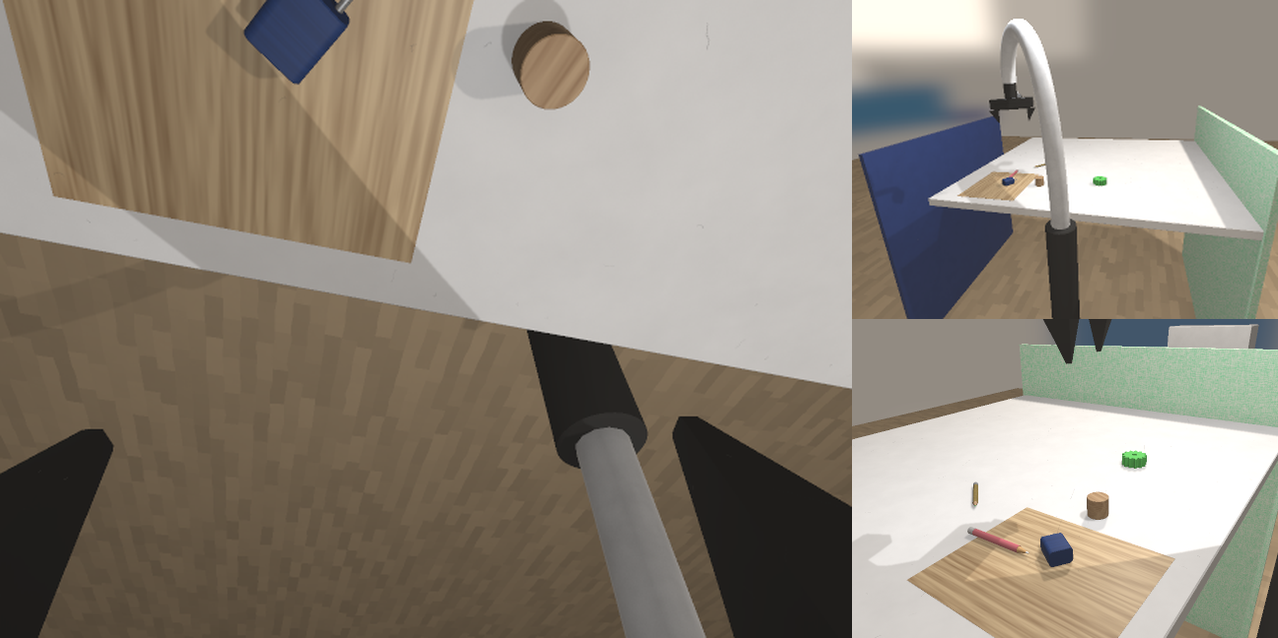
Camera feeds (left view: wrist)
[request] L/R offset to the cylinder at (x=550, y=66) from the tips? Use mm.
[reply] Estimate: 68 mm right.
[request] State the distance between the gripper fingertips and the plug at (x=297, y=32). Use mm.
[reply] About 246 mm.
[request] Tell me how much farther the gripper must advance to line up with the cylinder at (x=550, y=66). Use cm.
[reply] The cylinder at (x=550, y=66) is 23.1 cm ahead.
